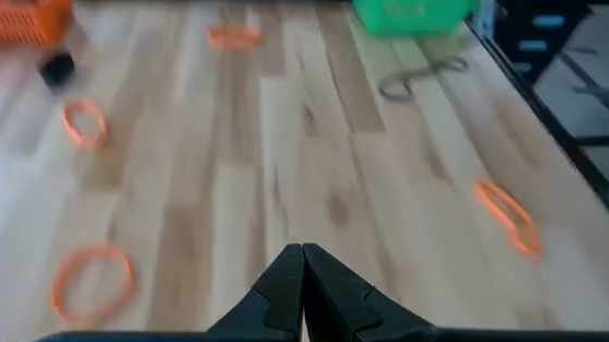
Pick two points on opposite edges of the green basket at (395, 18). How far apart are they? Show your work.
Actual size ≈ 14.1 cm
Opposite edges: (360, 18), (464, 18)
Size in pixels = 464 − 360 = 104 px
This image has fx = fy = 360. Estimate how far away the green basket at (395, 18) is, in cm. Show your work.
Depth = focal length × actual size ÷ size in pixels = 360 × 14.1 ÷ 104 = 48.8 cm
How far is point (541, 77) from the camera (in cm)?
66.7
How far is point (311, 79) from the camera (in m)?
0.431
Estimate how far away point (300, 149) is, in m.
0.358
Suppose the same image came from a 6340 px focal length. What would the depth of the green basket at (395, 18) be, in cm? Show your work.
Depth = focal length × actual size ÷ size in pixels = 6340 × 14.1 ÷ 104 = 859.6 cm
